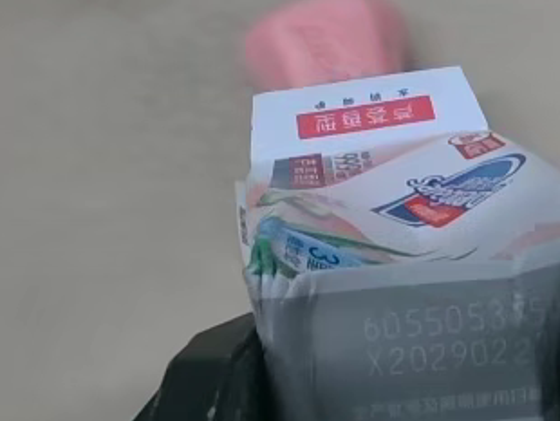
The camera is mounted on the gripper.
> Give the depth of the spot at pixel x=268, y=76 relative to the camera. Answer in a sentence.
The range from the camera to the spot at pixel x=268, y=76 is 18.7 centimeters.
> How much extra distance from the camera does the spot at pixel x=65, y=224 have compared with the spot at pixel x=392, y=358? Answer in a sentence.
Measured from the camera, the spot at pixel x=65, y=224 sits behind the spot at pixel x=392, y=358 by 12.2 centimeters.
> I need the depth offset of the spot at pixel x=143, y=67 relative to the spot at pixel x=371, y=91, please. Answer in a sentence.
The additional distance from the camera to the spot at pixel x=143, y=67, beyond the spot at pixel x=371, y=91, is 6.7 centimeters.
> Estimate the camera's range to the spot at pixel x=360, y=282. Answer in a sentence.
In this image, the depth of the spot at pixel x=360, y=282 is roughly 8.1 centimeters.
